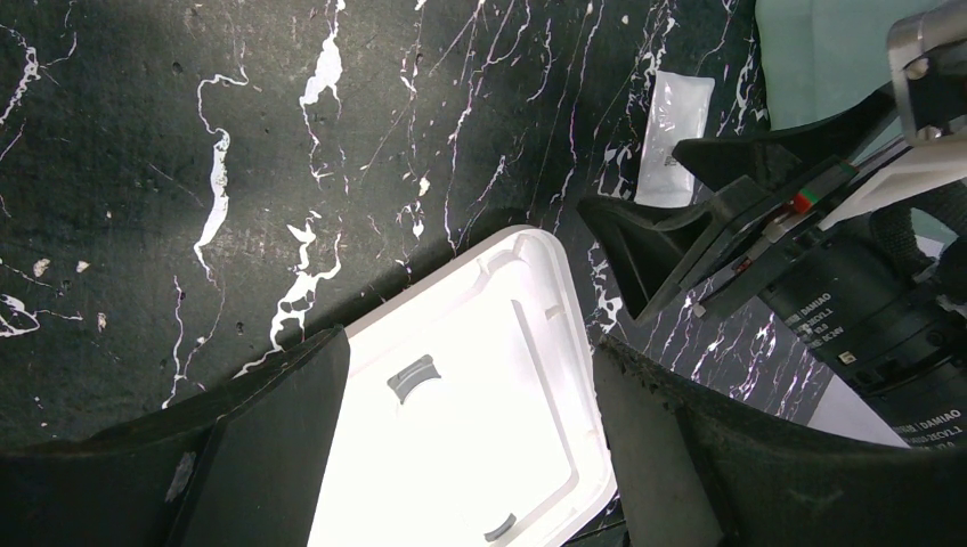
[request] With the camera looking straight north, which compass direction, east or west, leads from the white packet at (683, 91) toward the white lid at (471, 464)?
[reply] West.
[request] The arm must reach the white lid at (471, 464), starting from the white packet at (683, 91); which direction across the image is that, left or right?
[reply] Left.
